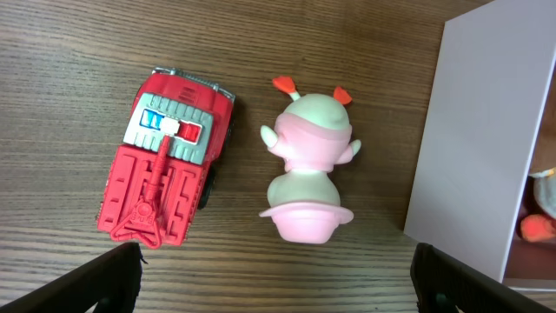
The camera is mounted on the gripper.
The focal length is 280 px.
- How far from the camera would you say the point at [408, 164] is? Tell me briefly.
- The point at [408, 164] sits 25.2 cm from the camera.
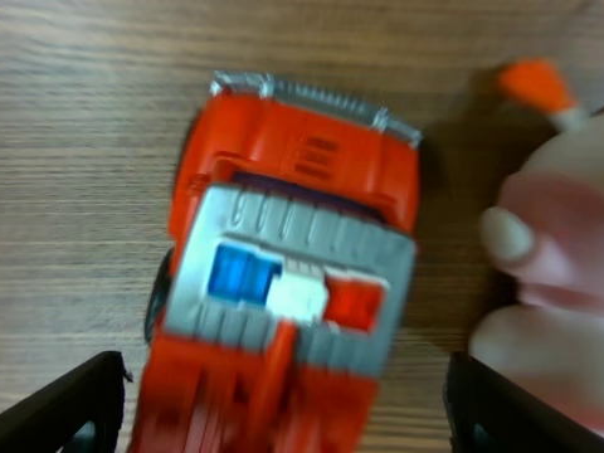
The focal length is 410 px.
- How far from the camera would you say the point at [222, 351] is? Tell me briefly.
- The point at [222, 351] sits 7.3 cm from the camera.
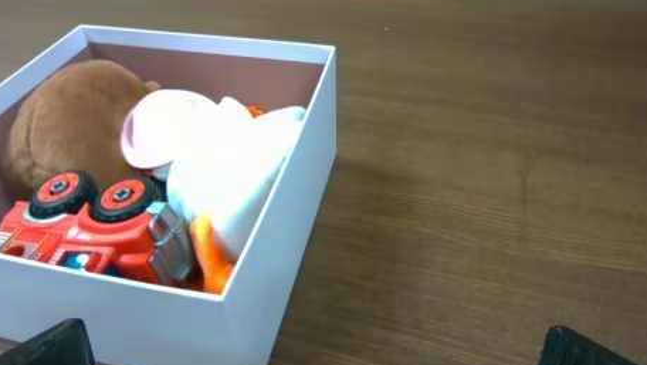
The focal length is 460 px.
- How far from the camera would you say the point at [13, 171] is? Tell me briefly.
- The point at [13, 171] sits 26.9 cm from the camera.
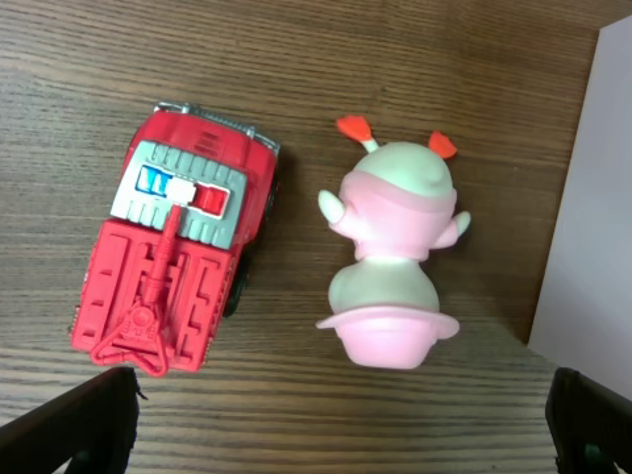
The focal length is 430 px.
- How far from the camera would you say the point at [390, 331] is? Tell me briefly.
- The point at [390, 331] sits 18.0 cm from the camera.
